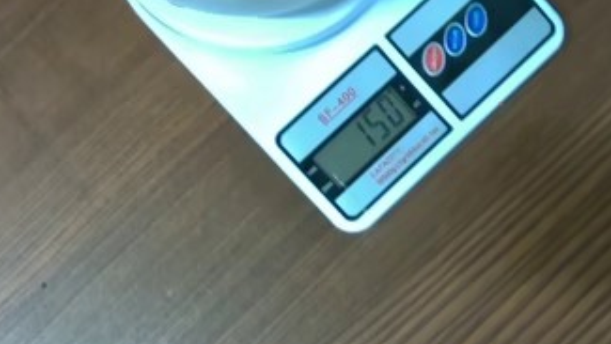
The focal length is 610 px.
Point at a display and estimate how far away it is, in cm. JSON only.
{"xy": [384, 121], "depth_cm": 29.4}
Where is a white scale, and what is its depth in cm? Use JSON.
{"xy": [360, 83], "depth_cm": 29.2}
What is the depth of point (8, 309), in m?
0.30
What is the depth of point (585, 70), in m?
0.32
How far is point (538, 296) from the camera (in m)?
0.31
